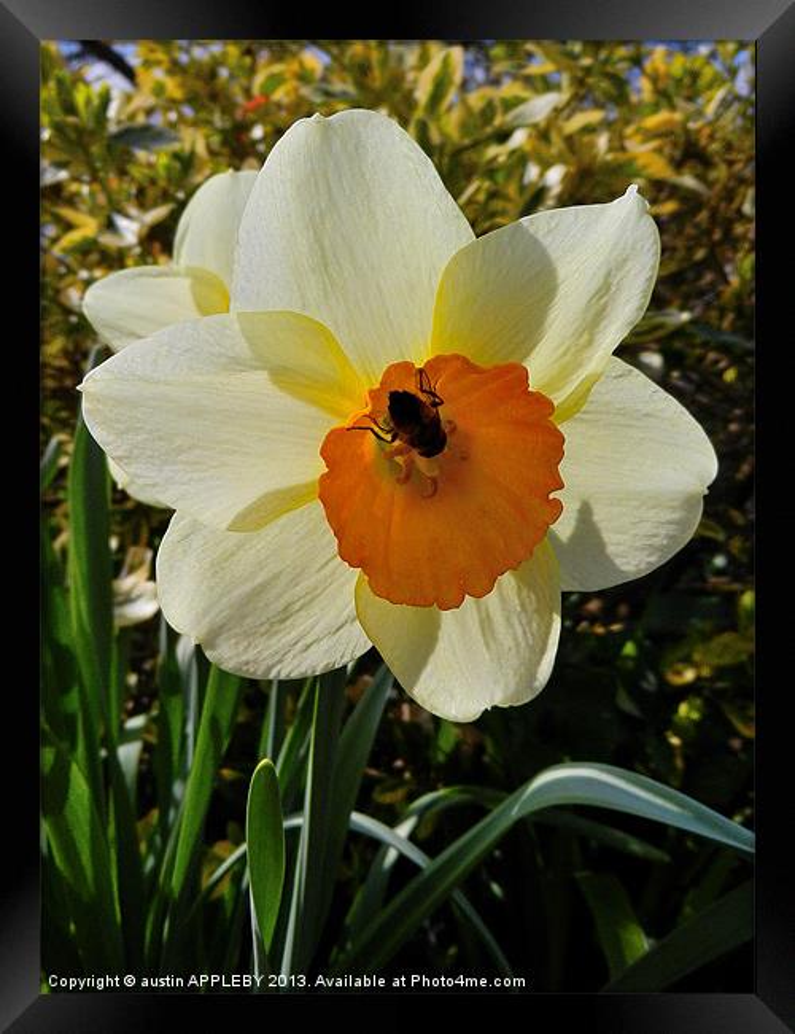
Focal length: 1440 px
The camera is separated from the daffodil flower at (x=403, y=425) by 19 centimetres.
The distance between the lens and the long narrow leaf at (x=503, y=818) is 25 centimetres.
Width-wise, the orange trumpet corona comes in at 4 centimetres.
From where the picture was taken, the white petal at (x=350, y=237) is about 21 centimetres away.
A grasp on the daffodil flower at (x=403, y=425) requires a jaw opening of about 9 centimetres.
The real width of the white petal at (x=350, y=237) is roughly 3 centimetres.
